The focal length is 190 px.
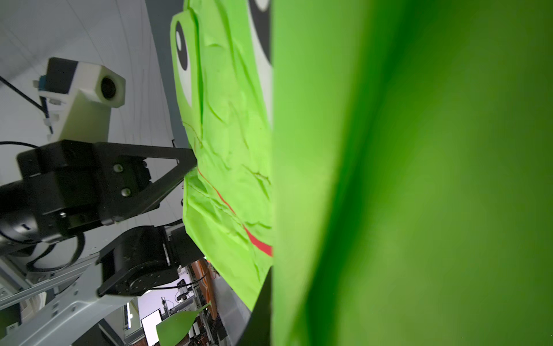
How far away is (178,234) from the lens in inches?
12.49

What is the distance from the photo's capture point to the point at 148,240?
291 mm

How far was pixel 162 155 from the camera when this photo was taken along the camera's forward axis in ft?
0.547

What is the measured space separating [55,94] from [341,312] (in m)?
0.242

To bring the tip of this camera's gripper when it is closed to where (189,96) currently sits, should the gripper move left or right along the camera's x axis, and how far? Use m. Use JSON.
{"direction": "left", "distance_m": 0.078}

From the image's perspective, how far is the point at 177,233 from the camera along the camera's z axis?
0.318 m

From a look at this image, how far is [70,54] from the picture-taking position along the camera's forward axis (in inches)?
14.75

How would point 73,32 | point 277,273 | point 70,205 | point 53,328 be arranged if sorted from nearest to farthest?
point 277,273, point 70,205, point 53,328, point 73,32

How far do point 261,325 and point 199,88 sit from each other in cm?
13.4

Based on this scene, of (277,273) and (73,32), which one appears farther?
(73,32)

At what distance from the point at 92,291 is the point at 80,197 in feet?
0.599

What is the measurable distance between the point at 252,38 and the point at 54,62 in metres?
0.200

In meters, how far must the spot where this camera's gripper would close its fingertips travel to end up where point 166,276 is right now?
0.273

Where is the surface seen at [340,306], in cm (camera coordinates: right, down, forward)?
(2.7, 5.6, 8.6)

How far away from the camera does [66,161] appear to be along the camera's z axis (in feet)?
0.444

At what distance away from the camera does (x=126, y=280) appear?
0.827 feet

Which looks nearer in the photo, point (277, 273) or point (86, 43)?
point (277, 273)

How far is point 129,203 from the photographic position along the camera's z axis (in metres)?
0.158

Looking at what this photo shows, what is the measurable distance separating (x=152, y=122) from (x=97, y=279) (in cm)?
38.3

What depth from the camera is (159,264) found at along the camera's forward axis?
0.281 metres

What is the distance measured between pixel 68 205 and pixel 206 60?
133 mm

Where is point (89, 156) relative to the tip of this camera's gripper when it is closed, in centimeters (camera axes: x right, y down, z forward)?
(-15.2, -6.1, 5.5)

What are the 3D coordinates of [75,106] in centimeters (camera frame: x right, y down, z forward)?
(-16.0, -4.7, 15.2)

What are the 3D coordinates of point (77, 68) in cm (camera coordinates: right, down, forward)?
(-16.9, -8.0, 16.2)

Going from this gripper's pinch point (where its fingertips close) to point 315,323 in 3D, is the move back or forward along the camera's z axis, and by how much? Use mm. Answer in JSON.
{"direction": "back", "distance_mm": 31}

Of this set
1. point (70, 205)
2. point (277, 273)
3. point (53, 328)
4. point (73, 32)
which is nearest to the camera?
point (277, 273)

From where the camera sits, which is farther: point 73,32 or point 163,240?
point 73,32
